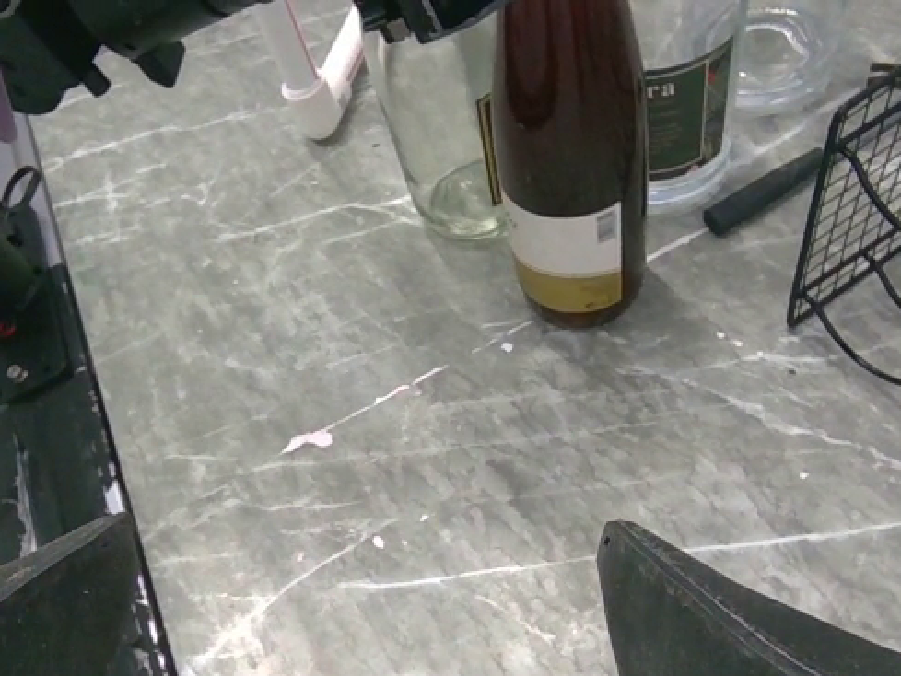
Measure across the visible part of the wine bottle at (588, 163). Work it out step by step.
Actual size: about 7.1 cm
Opposite edges: (498, 163), (645, 163)
Size in the image = 645 - 498 = 147 px
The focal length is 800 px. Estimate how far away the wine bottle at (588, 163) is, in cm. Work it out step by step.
Depth = focal length * actual size / size in the image = 800 * 7.1 / 147 = 38.6 cm
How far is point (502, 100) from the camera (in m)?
0.363
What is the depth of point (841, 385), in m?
0.423
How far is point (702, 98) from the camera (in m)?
0.425
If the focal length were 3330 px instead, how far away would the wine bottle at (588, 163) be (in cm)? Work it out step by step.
Depth = focal length * actual size / size in the image = 3330 * 7.1 / 147 = 160.8 cm
